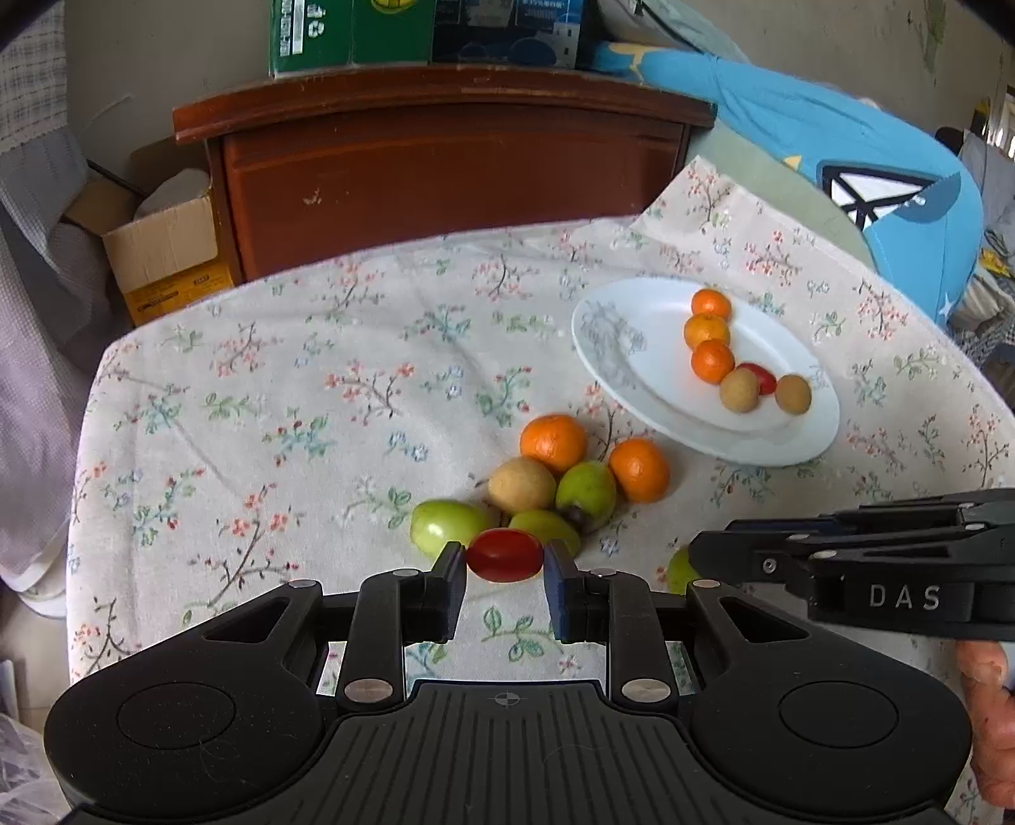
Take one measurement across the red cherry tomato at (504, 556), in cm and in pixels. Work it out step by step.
Real size: about 1.8 cm
Edges: (504, 528), (504, 582)
Size in pixels = 582 - 528 = 54 px
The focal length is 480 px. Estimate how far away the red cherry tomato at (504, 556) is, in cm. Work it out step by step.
Distance from the camera = focal length * real size / size in pixels = 480 * 1.8 / 54 = 16.0 cm
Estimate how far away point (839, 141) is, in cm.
27.6
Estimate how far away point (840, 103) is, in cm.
25.8
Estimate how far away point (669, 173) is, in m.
0.43
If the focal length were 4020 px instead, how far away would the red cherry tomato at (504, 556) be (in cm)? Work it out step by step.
Distance from the camera = focal length * real size / size in pixels = 4020 * 1.8 / 54 = 134.0 cm
